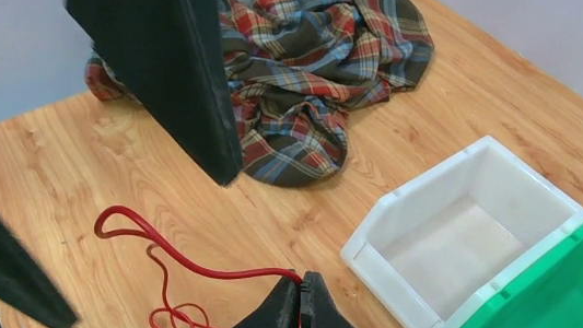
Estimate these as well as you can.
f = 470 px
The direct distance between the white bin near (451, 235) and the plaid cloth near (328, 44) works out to 11 inches.
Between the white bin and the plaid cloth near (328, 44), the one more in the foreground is the white bin.
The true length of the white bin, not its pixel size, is 7 inches.
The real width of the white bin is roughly 5 inches.
